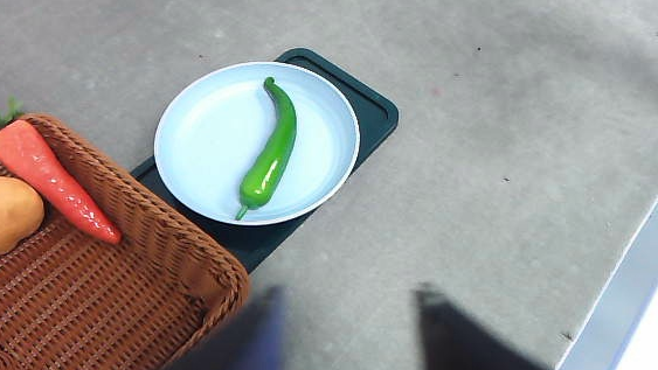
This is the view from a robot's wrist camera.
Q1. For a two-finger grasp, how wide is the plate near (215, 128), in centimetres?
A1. around 19.8 cm

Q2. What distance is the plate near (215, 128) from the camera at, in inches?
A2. around 21.9 in

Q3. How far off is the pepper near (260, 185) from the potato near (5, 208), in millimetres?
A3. around 208 mm

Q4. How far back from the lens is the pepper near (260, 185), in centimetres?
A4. around 49.6 cm

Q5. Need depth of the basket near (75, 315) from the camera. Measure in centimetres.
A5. around 44.2 cm

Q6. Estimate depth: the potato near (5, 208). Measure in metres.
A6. around 0.438 m

